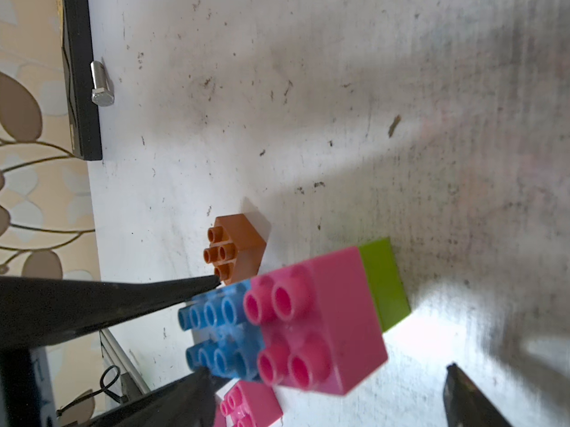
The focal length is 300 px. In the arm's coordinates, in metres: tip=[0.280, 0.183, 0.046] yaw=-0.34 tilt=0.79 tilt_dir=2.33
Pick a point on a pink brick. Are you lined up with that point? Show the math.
Pink brick: pixel (310, 304)
Spot straight below the gripper: (399, 334)
Offset right in the picture ≈ 0.002 m
Offset up in the picture ≈ 0.029 m
Picture right, in the arm's axes = (cos(yaw), sin(yaw)) = (cos(-0.34), sin(-0.34)) = (0.943, -0.333)
Picture up, in the arm's axes = (-sin(yaw), cos(yaw)) = (0.333, 0.943)
Move = offset right * picture right + offset up * picture up = 0.002 * (0.943, -0.333) + 0.029 * (0.333, 0.943) = (0.012, 0.027) m
New position = tip + move = (0.280, 0.183) + (0.012, 0.027) = (0.292, 0.210) m
Length of the move = sqrt(0.012^2 + 0.027^2) = 0.030 m
Lined up (within 0.02 m)? 0.030 >= 0.02, so no
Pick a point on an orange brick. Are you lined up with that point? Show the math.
Orange brick: pixel (235, 250)
Spot straight below the gripper: (399, 334)
Offset right in the picture ≈ -0.099 m
Offset up in the picture ≈ 0.019 m
Picture right, in the arm's axes = (cos(yaw), sin(yaw)) = (cos(-0.34), sin(-0.34)) = (0.943, -0.333)
Picture up, in the arm's axes = (-sin(yaw), cos(yaw)) = (0.333, 0.943)
Move = offset right * picture right + offset up * picture up = -0.099 * (0.943, -0.333) + 0.019 * (0.333, 0.943) = (-0.087, 0.051) m
New position = tip + move = (0.280, 0.183) + (-0.087, 0.051) = (0.193, 0.234) m
Length of the move = sqrt((-0.087)^2 + 0.051^2) = 0.101 m
Lined up (within 0.02 m)? 0.101 >= 0.02, so no
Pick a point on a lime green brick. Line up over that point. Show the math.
Lime green brick: pixel (376, 252)
Spot straight below the gripper: (399, 334)
Offset right in the picture ≈ -0.005 m
Offset up in the picture ≈ 0.033 m
Picture right, in the arm's axes = (cos(yaw), sin(yaw)) = (cos(-0.34), sin(-0.34)) = (0.943, -0.333)
Picture up, in the arm's axes = (-sin(yaw), cos(yaw)) = (0.333, 0.943)
Move = offset right * picture right + offset up * picture up = -0.005 * (0.943, -0.333) + 0.033 * (0.333, 0.943) = (0.006, 0.033) m
New position = tip + move = (0.280, 0.183) + (0.006, 0.033) = (0.286, 0.216) m
Length of the move = sqrt(0.006^2 + 0.033^2) = 0.034 m
Lined up to begin with (within 0.02 m)? 0.034 >= 0.02, so no
